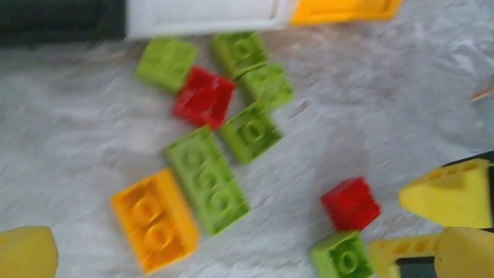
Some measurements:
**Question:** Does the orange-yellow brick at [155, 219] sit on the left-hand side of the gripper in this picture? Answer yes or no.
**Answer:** Yes.

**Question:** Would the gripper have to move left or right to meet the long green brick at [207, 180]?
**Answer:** Left.

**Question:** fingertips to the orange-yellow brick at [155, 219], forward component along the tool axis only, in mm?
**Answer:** 96 mm.

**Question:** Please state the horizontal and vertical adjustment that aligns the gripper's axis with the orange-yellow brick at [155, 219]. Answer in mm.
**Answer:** 50 mm left, 79 mm down.

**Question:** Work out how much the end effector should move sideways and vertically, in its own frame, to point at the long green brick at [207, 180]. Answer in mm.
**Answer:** 24 mm left, 79 mm down.

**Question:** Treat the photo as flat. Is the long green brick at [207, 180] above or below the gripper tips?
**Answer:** Above.

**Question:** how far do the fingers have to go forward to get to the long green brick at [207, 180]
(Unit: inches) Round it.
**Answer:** 5 in.

